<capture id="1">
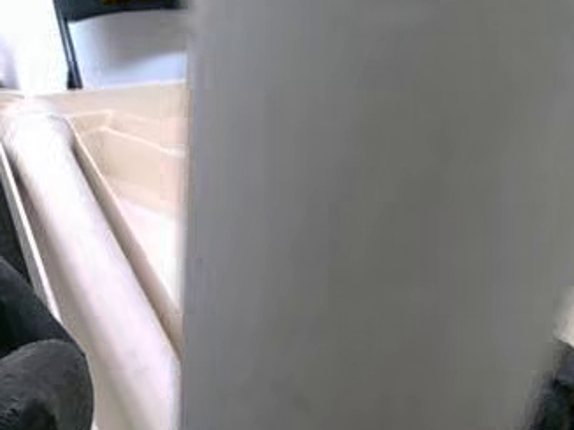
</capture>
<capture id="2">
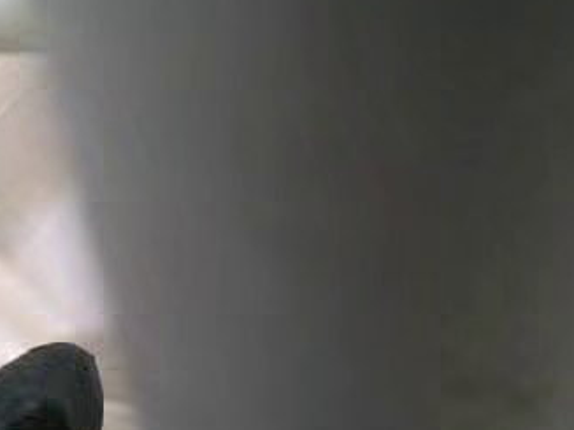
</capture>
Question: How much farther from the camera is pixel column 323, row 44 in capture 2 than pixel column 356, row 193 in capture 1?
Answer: 2.2 cm

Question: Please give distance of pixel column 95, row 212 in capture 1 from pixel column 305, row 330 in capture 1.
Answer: 31.6 cm

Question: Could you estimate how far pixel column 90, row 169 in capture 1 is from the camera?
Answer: 42.6 cm

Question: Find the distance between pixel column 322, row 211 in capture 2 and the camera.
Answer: 8.2 cm

